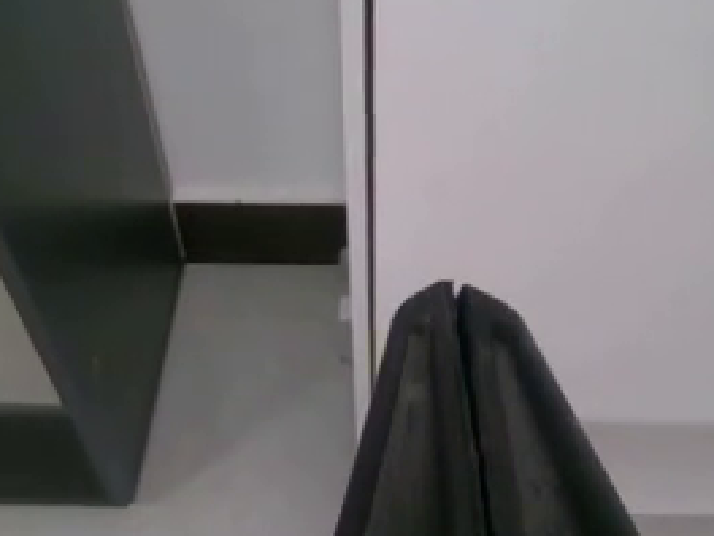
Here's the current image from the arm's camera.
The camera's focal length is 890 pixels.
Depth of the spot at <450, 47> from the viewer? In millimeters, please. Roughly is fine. 416 millimetres
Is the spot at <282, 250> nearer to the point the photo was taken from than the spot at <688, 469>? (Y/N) N
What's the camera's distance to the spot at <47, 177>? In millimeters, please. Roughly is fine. 565 millimetres
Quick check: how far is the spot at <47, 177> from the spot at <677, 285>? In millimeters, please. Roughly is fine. 393 millimetres
